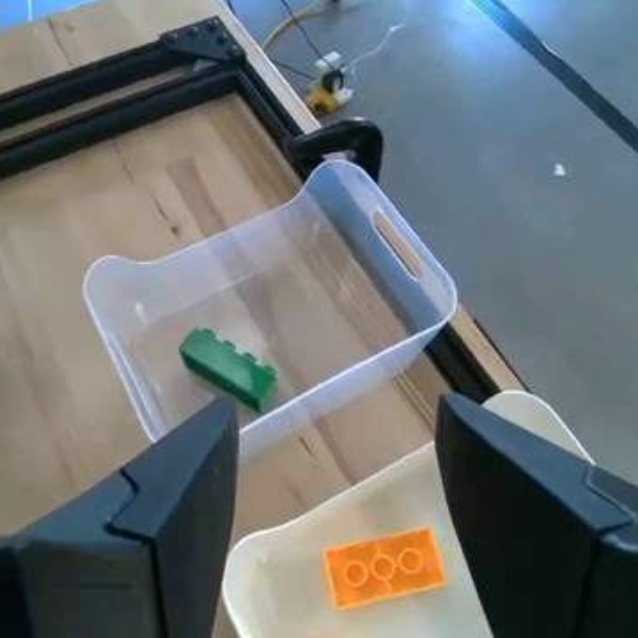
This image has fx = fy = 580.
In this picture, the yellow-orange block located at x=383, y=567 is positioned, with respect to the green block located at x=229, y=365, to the right.
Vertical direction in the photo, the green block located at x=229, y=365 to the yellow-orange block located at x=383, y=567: down.
